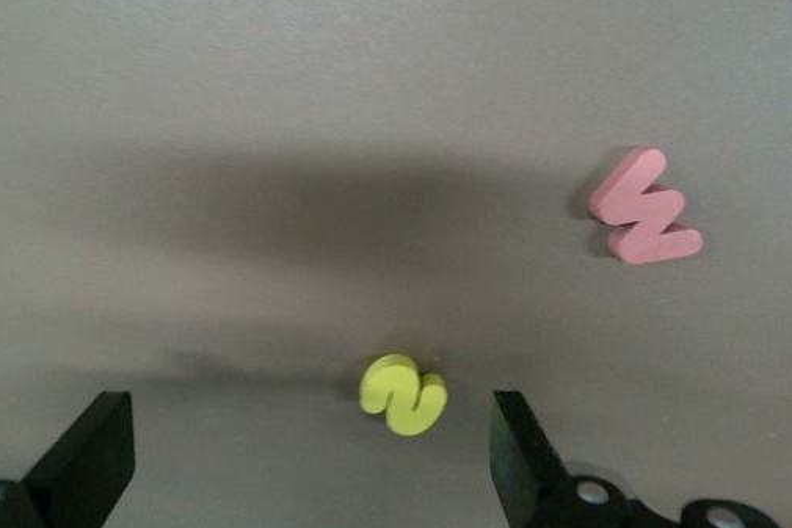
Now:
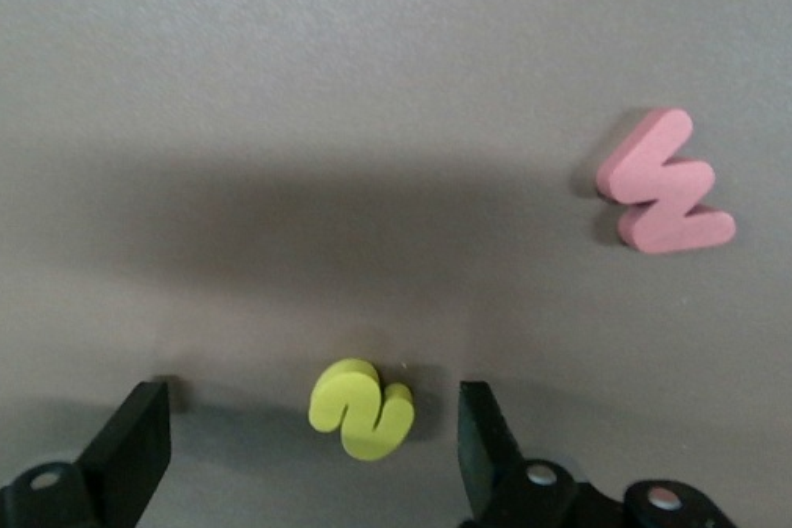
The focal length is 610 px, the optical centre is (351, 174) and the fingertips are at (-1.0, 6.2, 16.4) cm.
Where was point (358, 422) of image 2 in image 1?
[401, 405]
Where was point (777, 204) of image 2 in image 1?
[736, 221]
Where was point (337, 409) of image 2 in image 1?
[384, 396]
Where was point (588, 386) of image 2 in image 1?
[587, 371]
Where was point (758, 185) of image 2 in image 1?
[721, 206]
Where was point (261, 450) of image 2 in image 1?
[304, 418]
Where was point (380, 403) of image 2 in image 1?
[418, 389]
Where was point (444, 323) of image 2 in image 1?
[466, 319]
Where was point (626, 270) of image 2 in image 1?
[615, 276]
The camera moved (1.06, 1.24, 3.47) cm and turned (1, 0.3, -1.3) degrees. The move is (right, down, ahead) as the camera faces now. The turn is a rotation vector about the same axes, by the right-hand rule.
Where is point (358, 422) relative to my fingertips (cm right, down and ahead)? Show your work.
Same point in image 1: (401, 405)
Lens distortion: small
Without the rotation = (401, 405) rotated by (-1, -0.3, 1.3) degrees = (393, 418)
Parallax in x = 393 - 358 = 35 px
Pixels from centre = 393 - 351 = 42 px
Depth = (focal length × move right - pixels from centre × move ahead) / parallax = (610 × 1.06 - 42 × 3.47) / 35 = (646.6 - 145.74) / 35 = 500.86 / 35 = 14.3 cm
Right of the camera = (x - centre x) × depth / focal length = (358 - 351) × 14.3 / 610 = 0.2 cm
Down from the camera = (y - centre y) × depth / focal length = (422 - 174) × 14.3 / 610 = 5.8 cm
Offset = (right, down, depth) - fingertips = (0.2, 5.8, 14.3) - (-1.0, 6.2, 16.4) = (1.2, -0.4, -2.1) cm
Is that point where the fingertips would close? yes
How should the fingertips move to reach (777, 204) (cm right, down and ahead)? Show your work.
Same point in image 1: (736, 221)
Lens distortion: small
Without the rotation = (736, 221) rotated by (-1, -0.3, 1.3) degrees = (731, 240)
Parallax in x = 731 - 777 = -46 px
Pixels from centre = 731 - 351 = 380 px
Depth = (focal length × move right - pixels from centre × move ahead) / parallax = (610 × 1.06 - 380 × 3.47) / (-46) = (646.6 - 1318.6) / (-46) = -672 / (-46) = 14.6 cm
Right of the camera = (x - centre x) × depth / focal length = (777 - 351) × 14.6 / 610 = 10.2 cm
Down from the camera = (y - centre y) × depth / focal length = (204 - 174) × 14.6 / 610 = 0.7 cm
Offset = (right, down, depth) - fingertips = (10.2, 0.7, 14.6) - (-1.0, 6.2, 16.4) = (11.2, -5.5, -1.8) cm
Is that point where the fingertips would close? no
